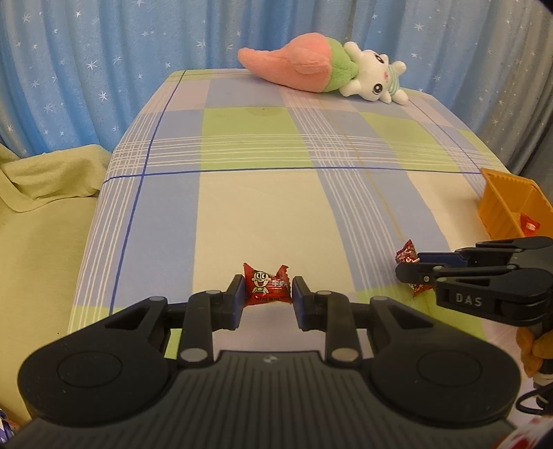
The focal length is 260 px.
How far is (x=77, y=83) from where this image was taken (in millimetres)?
564

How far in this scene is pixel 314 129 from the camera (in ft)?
1.297

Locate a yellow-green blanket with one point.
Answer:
(41,214)

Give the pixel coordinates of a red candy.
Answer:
(531,225)

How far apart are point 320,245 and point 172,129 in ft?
0.959

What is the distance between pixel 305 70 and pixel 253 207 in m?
0.321

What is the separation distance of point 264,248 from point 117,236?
6.21 inches

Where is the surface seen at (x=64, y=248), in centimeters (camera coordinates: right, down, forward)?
(-60.1, 8.7, 57.5)

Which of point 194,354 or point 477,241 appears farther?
point 477,241

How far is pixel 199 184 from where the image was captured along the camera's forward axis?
0.296 metres

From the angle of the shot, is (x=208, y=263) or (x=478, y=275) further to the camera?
(x=208, y=263)

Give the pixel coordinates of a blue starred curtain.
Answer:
[104, 51]

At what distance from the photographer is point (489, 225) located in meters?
0.278

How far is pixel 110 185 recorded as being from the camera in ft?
0.940

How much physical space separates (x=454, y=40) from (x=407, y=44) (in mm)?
258

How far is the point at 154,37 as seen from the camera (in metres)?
0.528

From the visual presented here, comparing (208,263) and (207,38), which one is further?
(207,38)

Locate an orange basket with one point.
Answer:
[508,203]

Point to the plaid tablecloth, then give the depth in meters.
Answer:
(263, 210), 0.278 meters

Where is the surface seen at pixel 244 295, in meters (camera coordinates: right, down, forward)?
(-0.014, 0.042, 0.137)

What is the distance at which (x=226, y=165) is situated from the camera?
0.322 m

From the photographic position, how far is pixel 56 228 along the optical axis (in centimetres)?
61.4
